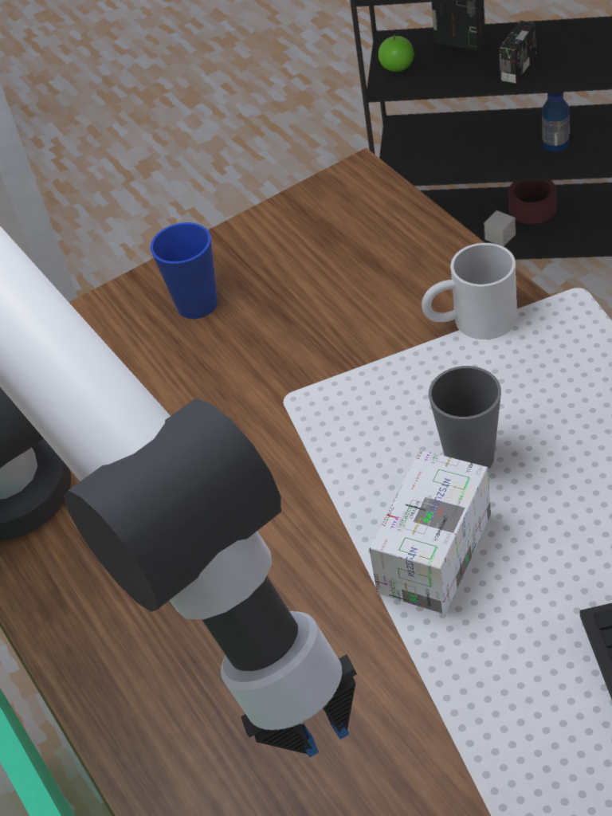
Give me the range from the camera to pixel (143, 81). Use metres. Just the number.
3.36
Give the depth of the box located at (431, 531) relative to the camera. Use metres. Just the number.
1.21
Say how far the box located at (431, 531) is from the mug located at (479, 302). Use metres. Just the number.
0.31
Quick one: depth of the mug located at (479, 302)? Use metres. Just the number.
1.42
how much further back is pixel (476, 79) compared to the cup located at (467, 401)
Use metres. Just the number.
1.16
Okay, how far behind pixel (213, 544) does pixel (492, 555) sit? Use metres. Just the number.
0.40
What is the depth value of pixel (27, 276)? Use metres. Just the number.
0.94
